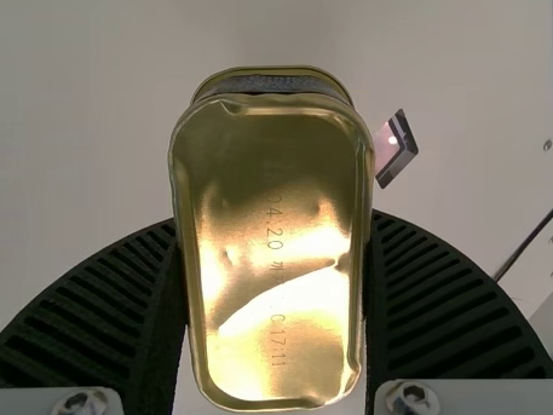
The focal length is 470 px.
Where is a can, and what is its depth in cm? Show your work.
Pixel: (271, 148)
Endpoints: (178, 238), (368, 238)
Span in pixels = 368 − 178 = 190 px
Real span ≈ 4.6 cm
Distance from the camera = focal length × real span / span in pixels = 470 × 4.6 / 190 = 11.4 cm
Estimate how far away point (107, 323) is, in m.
0.09
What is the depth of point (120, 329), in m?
0.09
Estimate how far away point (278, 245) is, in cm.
11.5
